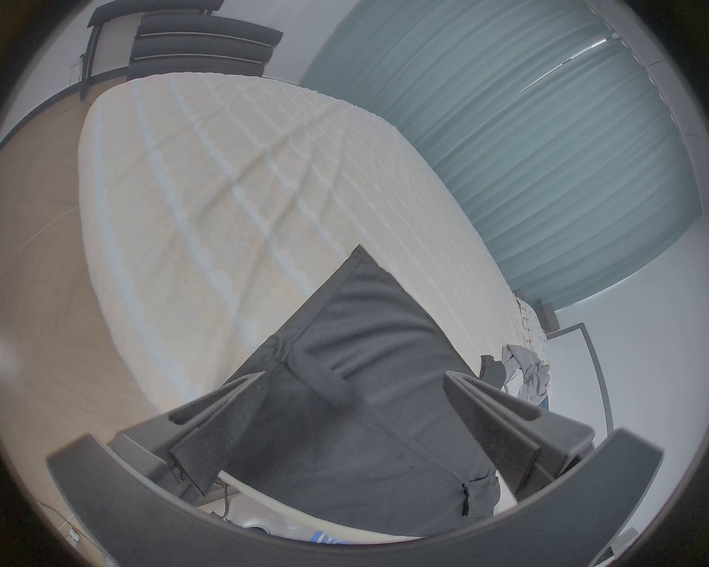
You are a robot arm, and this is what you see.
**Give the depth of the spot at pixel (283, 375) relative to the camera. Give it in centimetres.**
15.3

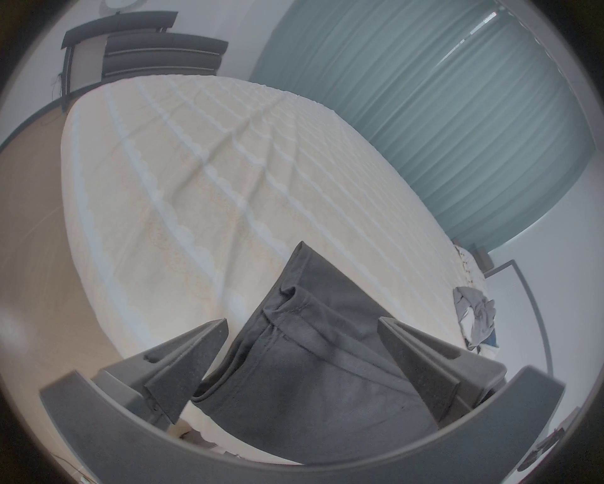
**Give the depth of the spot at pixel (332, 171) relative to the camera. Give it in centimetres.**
35.9

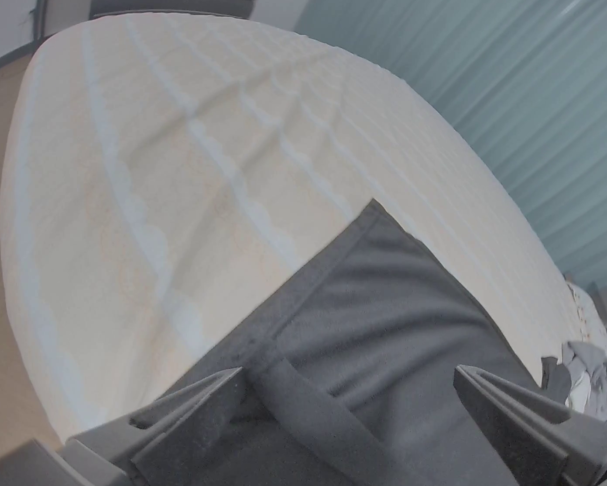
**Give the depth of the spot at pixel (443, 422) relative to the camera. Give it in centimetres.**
11.8

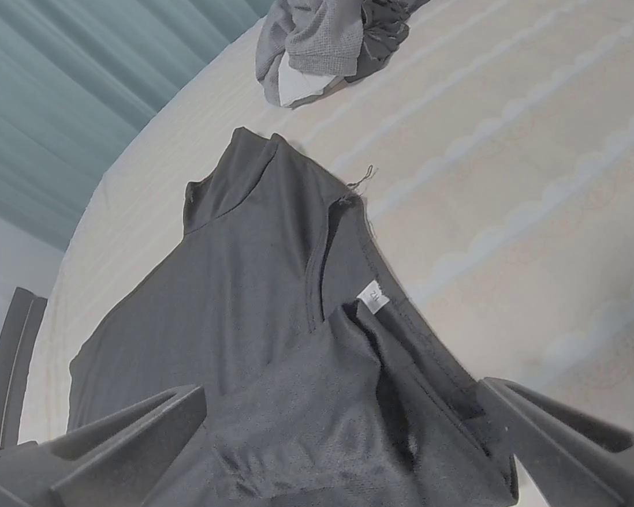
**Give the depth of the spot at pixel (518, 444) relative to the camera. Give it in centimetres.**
6.4

